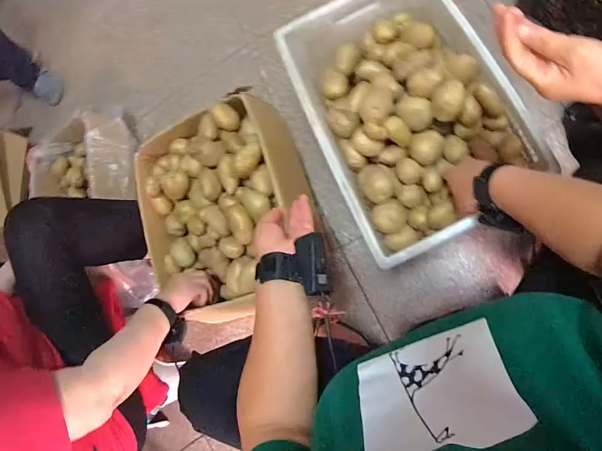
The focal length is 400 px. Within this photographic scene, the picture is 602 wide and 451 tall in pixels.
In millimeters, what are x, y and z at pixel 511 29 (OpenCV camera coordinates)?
(167, -156, 259)

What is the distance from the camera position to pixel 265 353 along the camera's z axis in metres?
0.445

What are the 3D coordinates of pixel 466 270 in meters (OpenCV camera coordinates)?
(0.342, 0.104, 0.787)

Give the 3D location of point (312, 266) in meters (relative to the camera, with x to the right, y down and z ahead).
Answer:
(0.012, 0.047, 0.449)

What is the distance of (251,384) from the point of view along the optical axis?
1.420ft

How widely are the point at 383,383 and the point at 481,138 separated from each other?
482 millimetres

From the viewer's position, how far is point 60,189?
42.49 inches

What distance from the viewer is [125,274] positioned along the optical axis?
3.129 feet

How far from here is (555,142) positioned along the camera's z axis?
733 mm

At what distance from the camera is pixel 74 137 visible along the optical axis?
0.993 meters

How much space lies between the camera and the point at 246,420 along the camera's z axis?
416mm

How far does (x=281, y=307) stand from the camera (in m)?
0.460

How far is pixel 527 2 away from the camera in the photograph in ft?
2.308
